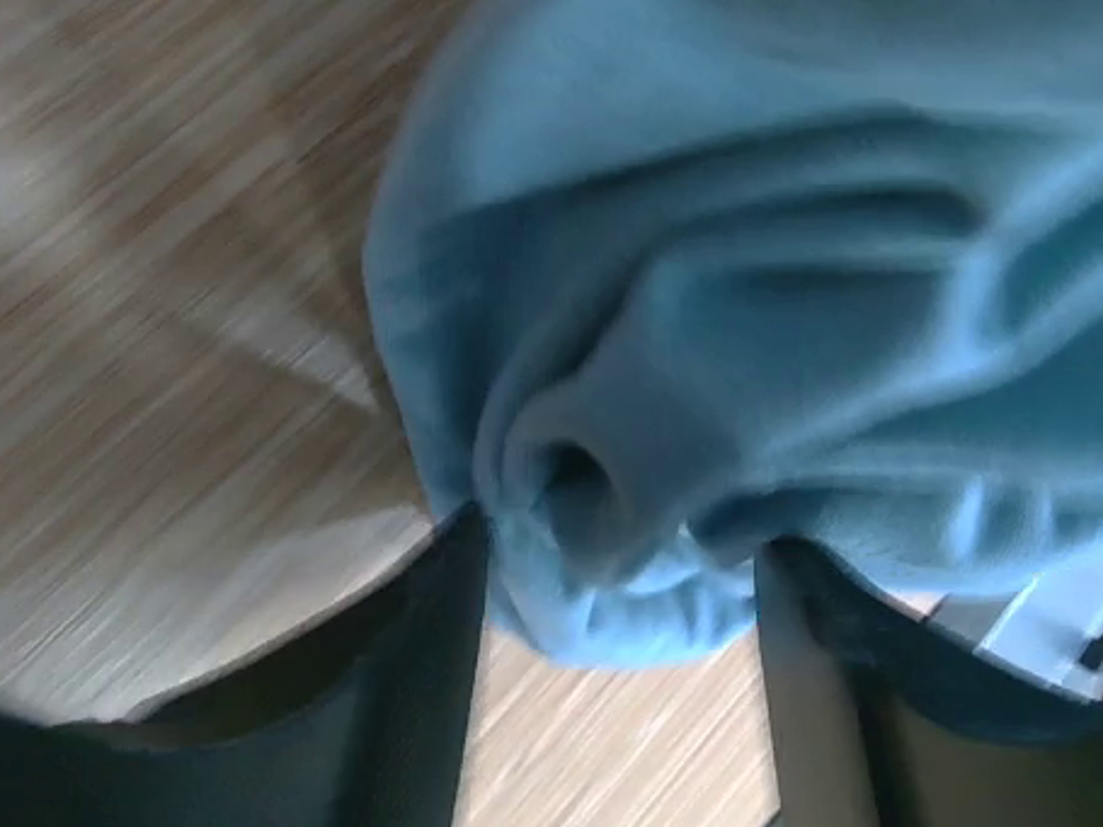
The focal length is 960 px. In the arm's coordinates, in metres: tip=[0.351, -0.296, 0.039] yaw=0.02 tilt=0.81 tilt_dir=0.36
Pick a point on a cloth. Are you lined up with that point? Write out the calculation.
Cloth: pixel (917, 192)
Where the gripper would land if it went straight down: (625, 519)
Offset right in the picture ~ 0.037 m
Offset up in the picture ~ 0.049 m
Picture right, in the arm's axes = (cos(yaw), sin(yaw)) = (cos(0.02), sin(0.02)) = (1.000, 0.020)
Picture up, in the arm's axes = (-sin(yaw), cos(yaw)) = (-0.020, 1.000)
Move = offset right * picture right + offset up * picture up = 0.037 * (1.000, 0.020) + 0.049 * (-0.020, 1.000) = (0.036, 0.050) m
New position = tip + move = (0.351, -0.296) + (0.036, 0.050) = (0.387, -0.246) m
Distance to move = sqrt(0.036**2 + 0.050**2) = 0.062 m
Lined up (within 0.02 m)? 0.062 >= 0.02, so no
